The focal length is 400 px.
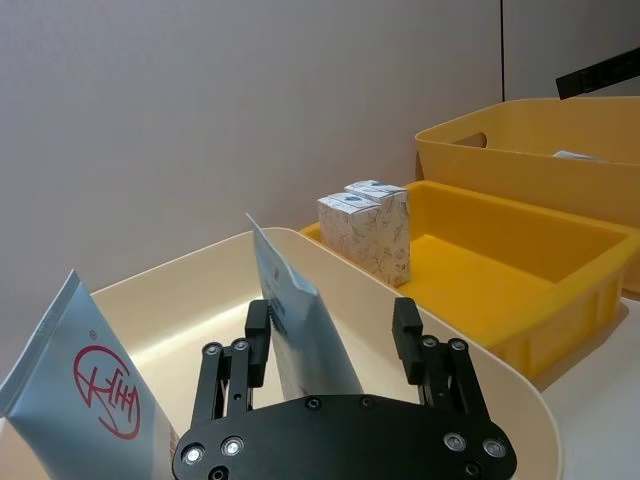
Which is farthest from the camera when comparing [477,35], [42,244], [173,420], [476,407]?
[477,35]

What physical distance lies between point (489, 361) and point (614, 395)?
123mm

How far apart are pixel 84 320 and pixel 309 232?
274 mm

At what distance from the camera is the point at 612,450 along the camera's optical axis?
0.732ft

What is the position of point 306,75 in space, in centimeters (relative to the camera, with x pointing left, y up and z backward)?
(1.3, 17.1, -40.4)

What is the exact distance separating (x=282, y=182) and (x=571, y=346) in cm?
30.1

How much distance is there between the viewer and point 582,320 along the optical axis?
0.276 meters

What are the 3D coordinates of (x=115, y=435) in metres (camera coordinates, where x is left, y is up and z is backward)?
(0.069, -0.066, -0.133)

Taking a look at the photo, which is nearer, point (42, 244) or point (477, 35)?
point (42, 244)

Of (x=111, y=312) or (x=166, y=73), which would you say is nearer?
(x=166, y=73)

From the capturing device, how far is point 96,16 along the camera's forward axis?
1.015 ft

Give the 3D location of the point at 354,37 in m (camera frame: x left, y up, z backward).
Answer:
(-0.038, 0.217, -0.416)

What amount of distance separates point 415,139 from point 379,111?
0.181ft

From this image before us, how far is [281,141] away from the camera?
0.413 meters

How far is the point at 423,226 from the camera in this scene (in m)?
0.483

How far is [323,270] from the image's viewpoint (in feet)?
1.184

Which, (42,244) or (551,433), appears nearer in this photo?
(551,433)

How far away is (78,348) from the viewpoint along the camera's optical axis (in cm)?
14.0

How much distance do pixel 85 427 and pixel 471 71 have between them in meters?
0.547

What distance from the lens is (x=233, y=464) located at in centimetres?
10.4

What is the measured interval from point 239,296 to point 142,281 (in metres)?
0.099

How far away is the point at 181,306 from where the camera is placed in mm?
401

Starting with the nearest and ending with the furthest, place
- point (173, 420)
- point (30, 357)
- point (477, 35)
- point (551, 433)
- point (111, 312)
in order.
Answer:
1. point (30, 357)
2. point (551, 433)
3. point (173, 420)
4. point (111, 312)
5. point (477, 35)
